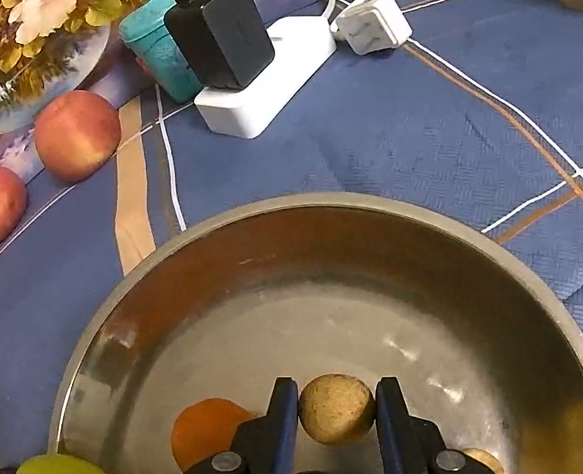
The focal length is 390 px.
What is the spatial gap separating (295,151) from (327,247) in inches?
3.29

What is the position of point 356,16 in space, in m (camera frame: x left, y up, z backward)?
(-0.041, 0.156, -0.235)

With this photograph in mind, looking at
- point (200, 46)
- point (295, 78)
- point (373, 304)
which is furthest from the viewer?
point (295, 78)

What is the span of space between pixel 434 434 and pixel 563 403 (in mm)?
55

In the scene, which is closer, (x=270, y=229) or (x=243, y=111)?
(x=270, y=229)

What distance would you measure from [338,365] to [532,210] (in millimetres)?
116

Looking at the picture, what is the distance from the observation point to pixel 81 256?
0.238 metres

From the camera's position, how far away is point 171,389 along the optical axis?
165 millimetres

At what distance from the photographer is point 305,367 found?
15.3 centimetres

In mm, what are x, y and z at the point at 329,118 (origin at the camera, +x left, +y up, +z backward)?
(-22, 74, -231)

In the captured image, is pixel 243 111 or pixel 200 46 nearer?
pixel 200 46

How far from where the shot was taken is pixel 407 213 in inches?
5.53

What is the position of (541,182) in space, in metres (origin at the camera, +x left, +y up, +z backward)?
(-0.123, 0.032, -0.161)

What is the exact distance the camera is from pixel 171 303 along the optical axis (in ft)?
0.568

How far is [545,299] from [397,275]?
0.060m

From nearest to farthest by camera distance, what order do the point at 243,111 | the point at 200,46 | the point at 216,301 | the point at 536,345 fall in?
the point at 536,345 < the point at 216,301 < the point at 200,46 < the point at 243,111

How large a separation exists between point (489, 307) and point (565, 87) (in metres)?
0.179

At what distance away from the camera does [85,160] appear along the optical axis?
27.5 cm

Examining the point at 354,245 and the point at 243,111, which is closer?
the point at 354,245

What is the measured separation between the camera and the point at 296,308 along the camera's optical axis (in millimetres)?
166

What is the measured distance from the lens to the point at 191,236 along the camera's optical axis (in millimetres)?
170

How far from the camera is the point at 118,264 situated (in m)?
0.217

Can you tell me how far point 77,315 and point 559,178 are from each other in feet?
0.938
